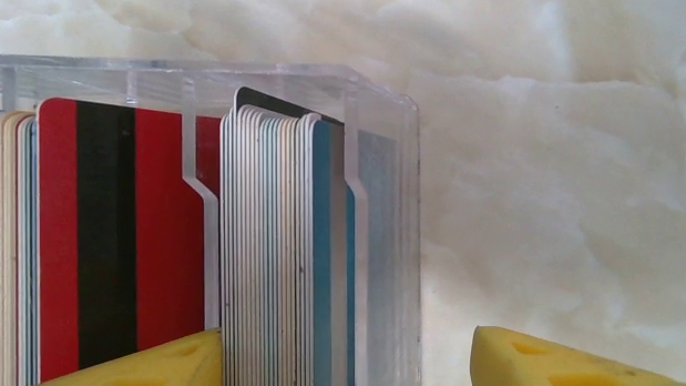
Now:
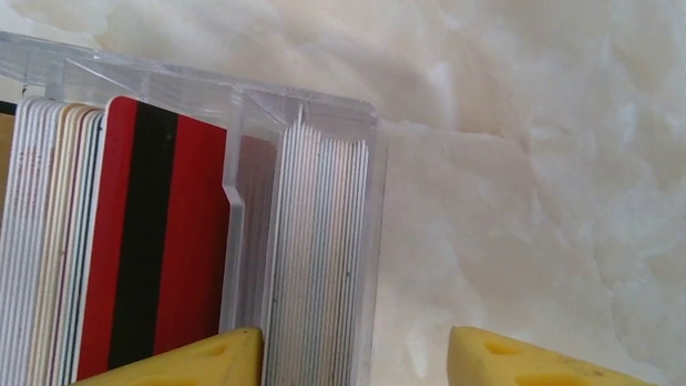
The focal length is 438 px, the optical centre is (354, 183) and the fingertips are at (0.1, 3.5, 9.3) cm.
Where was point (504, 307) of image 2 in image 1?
[651, 291]
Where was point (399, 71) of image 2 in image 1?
[495, 20]
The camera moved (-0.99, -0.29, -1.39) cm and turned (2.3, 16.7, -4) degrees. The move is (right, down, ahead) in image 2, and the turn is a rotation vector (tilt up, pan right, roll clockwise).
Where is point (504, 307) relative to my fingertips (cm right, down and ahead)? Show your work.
Same point in image 1: (651, 291)
Lens distortion: small, but there's too little parallax to triangulate reliably
Depth ≈ 16.7 cm
Right of the camera = (x − centre x) × depth / focal length = (504 − 354) × 16.7 / 438 = 5.7 cm
Down from the camera = (y − centre y) × depth / focal length = (307 − 183) × 16.7 / 438 = 4.7 cm
From the fingertips = (right, down, depth) − fingertips = (5.7, 4.7, 16.7) − (0.1, 3.5, 9.3) = (5.6, 1.2, 7.4) cm
Would closing now pinch that exact spot? no
